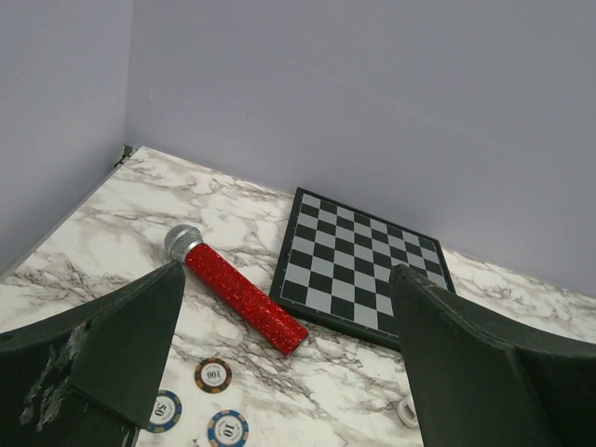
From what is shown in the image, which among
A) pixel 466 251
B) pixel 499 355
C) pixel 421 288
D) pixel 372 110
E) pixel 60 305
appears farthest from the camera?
pixel 466 251

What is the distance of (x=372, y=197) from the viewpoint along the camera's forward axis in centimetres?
74.2

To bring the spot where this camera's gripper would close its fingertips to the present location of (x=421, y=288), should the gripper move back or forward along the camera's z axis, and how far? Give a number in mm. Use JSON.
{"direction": "back", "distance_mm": 36}

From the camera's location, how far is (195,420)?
0.352 meters

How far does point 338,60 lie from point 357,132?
12.9 cm

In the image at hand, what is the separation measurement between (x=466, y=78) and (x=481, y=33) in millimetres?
69

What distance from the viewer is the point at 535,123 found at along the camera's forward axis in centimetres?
63.8

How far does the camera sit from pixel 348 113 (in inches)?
25.56

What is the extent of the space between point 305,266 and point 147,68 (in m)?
0.436

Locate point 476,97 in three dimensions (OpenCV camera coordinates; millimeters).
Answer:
(301, -224, 620)

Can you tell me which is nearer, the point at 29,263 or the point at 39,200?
the point at 29,263

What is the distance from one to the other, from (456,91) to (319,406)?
21.21 inches

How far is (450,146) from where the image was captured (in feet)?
2.204

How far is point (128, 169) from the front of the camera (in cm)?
62.3

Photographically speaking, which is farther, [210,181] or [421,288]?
[210,181]

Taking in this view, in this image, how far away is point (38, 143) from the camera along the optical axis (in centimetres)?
43.7

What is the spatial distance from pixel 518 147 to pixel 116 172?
28.05 inches

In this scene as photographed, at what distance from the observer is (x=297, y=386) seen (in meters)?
0.417

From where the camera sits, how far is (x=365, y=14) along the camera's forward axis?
559 millimetres

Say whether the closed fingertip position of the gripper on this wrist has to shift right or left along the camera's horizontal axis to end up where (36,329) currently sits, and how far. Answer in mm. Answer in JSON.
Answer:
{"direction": "left", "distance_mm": 54}

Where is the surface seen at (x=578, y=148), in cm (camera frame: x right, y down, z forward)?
(50.8, -14.5, 65.9)

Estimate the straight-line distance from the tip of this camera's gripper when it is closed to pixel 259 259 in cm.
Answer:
41.7

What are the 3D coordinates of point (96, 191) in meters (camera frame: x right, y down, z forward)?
(-0.312, -0.056, 0.553)

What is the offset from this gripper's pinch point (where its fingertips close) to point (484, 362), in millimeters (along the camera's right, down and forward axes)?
(44, 9, -75)

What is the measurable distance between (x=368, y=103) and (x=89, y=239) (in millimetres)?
487

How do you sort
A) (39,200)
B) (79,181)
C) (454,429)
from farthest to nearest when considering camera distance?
(79,181) → (39,200) → (454,429)

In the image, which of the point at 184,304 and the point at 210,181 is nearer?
the point at 184,304
